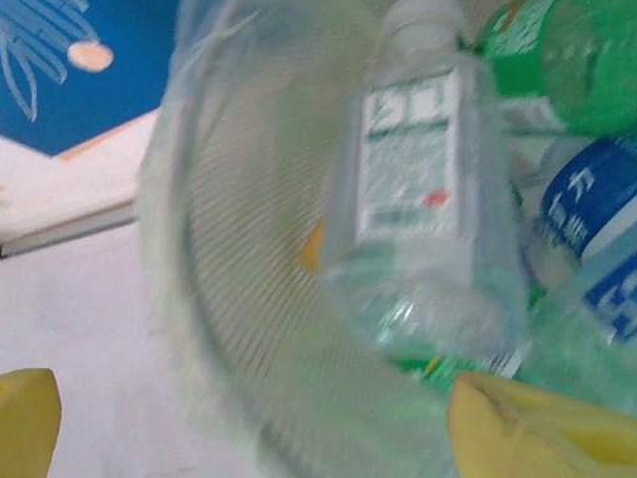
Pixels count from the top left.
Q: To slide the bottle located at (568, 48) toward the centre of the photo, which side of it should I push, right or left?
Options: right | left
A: right
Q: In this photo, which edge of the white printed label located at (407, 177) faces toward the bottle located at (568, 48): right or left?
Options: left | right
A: right
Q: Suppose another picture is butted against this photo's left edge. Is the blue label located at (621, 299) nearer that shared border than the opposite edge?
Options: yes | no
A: no
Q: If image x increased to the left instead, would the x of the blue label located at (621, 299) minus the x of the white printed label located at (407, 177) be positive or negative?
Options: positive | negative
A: negative
